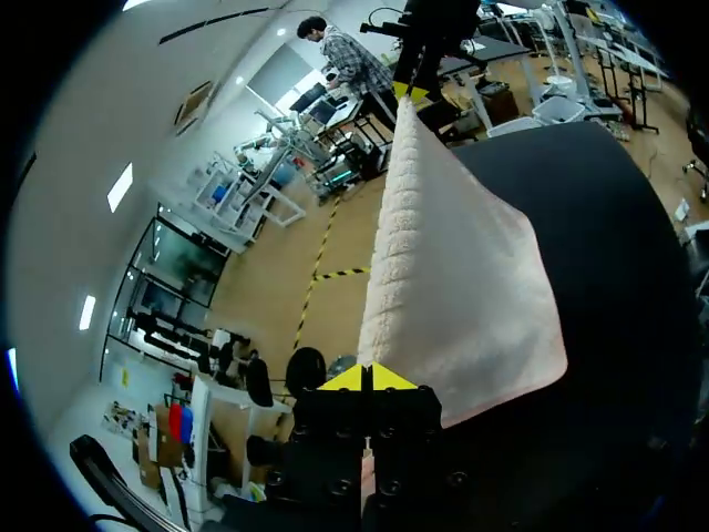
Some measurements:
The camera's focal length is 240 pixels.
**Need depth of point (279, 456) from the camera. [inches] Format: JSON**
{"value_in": 47.7}

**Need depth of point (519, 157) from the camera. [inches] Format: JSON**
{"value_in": 17.5}

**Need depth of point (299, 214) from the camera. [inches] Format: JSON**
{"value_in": 105.9}

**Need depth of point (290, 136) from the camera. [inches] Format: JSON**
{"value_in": 82.4}

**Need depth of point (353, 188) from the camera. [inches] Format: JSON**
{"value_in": 90.5}

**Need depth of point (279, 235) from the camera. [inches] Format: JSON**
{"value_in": 113.9}

